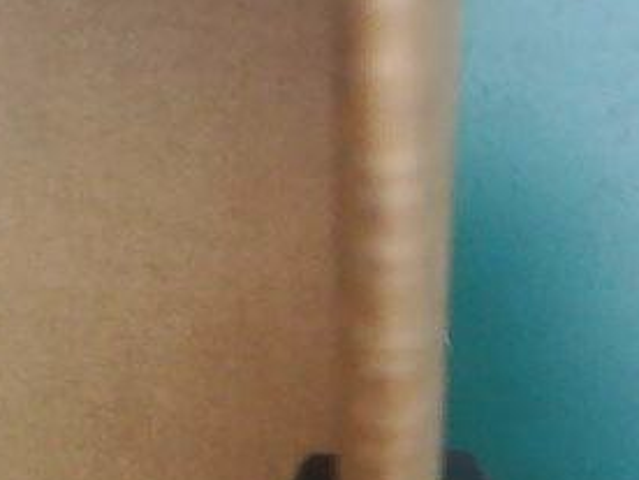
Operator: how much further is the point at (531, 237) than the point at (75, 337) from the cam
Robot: 0.131m
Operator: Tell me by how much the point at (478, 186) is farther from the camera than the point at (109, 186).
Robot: 0.140m
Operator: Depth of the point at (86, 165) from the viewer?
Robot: 0.161m
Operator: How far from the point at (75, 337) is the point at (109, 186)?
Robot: 0.023m
